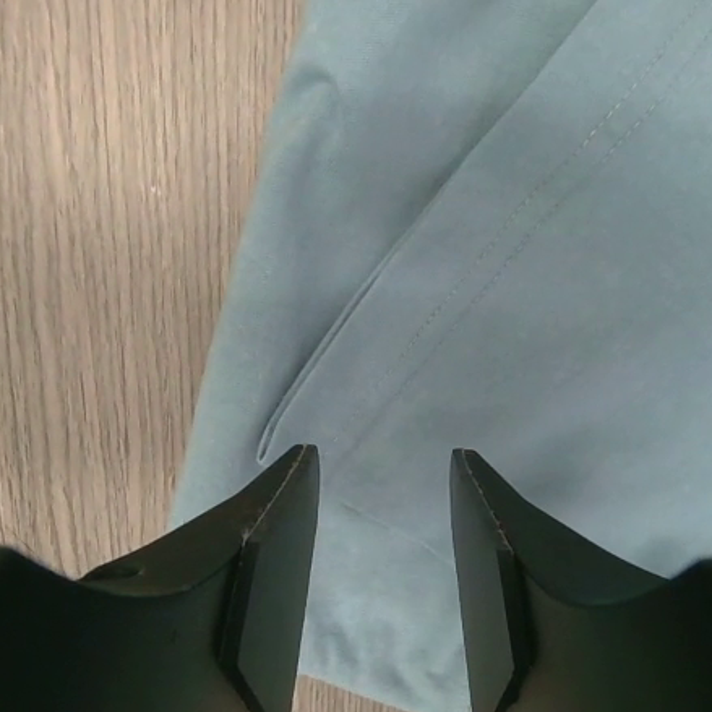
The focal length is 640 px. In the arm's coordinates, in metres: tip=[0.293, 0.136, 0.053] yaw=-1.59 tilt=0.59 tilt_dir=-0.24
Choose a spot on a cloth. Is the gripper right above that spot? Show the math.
Cloth: at (586, 242)
Where the gripper would land: (362, 410)
Gap right in the picture ~ 0.060 m
Gap up in the picture ~ 0.049 m
Picture right, in the arm's axes = (cos(yaw), sin(yaw)) = (cos(-1.59), sin(-1.59)) = (-0.019, -1.000)
Picture up, in the arm's axes = (-sin(yaw), cos(yaw)) = (1.000, -0.019)
Move = gap right * picture right + gap up * picture up = 0.060 * (-0.019, -1.000) + 0.049 * (1.000, -0.019) = (0.048, -0.061) m
Goal = tip + move = (0.293, 0.136) + (0.048, -0.061) = (0.341, 0.075) m
Length of the move = sqrt(0.048**2 + (-0.061)**2) = 0.078 m
Lined up (within 0.02 m)? 0.078 >= 0.02, so no
